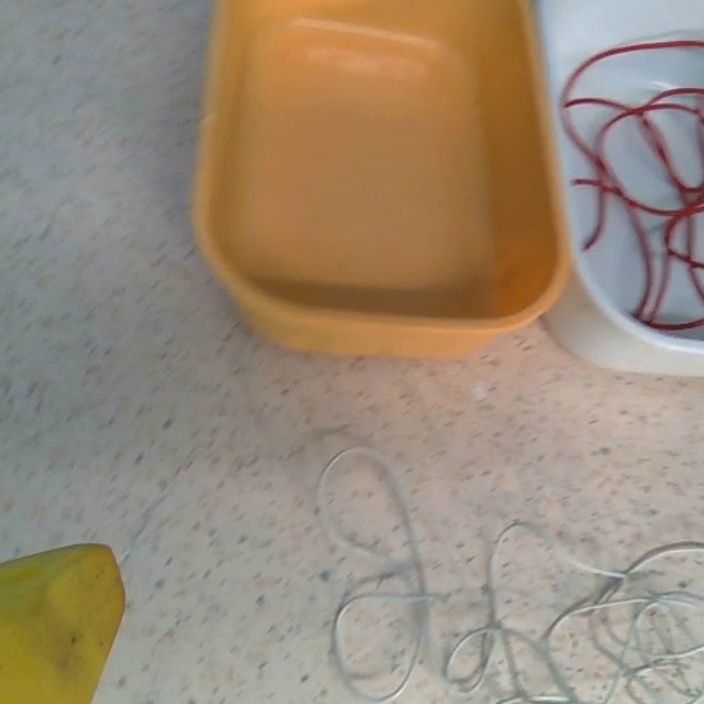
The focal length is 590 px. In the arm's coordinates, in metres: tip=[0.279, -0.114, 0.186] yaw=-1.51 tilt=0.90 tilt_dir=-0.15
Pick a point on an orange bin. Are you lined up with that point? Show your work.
Orange bin: at (379, 216)
Spot straight below the gripper: (307, 600)
Gap right in the image ≈ 0.024 m
Gap up in the image ≈ 0.196 m
Image right, in the arm's axes = (cos(yaw), sin(yaw)) = (cos(-1.51), sin(-1.51)) = (0.061, -0.998)
Image up, in the arm's axes = (-sin(yaw), cos(yaw)) = (0.998, 0.061)
Move = gap right × image right + gap up × image up = 0.024 × (0.061, -0.998) + 0.196 × (0.998, 0.061) = (0.197, -0.012) m
Target = tip + move = (0.279, -0.114) + (0.197, -0.012) = (0.476, -0.126) m
Length of the move = √(0.197² + (-0.012)²) = 0.197 m
Lined up (within 0.02 m)? 0.197 ≥ 0.02, so no
